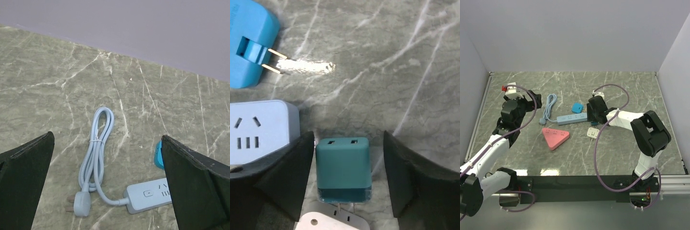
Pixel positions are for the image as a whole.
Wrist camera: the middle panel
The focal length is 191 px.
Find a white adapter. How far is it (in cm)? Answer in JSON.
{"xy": [334, 222], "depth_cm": 15.6}
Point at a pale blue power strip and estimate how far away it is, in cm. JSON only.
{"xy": [242, 138], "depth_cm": 13.2}
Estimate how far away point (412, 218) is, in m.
0.074
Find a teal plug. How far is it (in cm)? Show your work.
Pixel: (343, 167)
Edge pixels: (316, 171), (370, 169)
Apparent size = sqrt((370 - 316)^2 + (171 - 169)^2) = 54 px
Real size: about 3.9 cm
Depth = focal length * real size / apparent size = 191 * 3.9 / 54 = 13.8 cm
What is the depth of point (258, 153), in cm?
13.1
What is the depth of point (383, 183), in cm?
16.5
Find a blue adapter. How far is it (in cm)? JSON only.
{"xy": [232, 44], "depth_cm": 13.7}
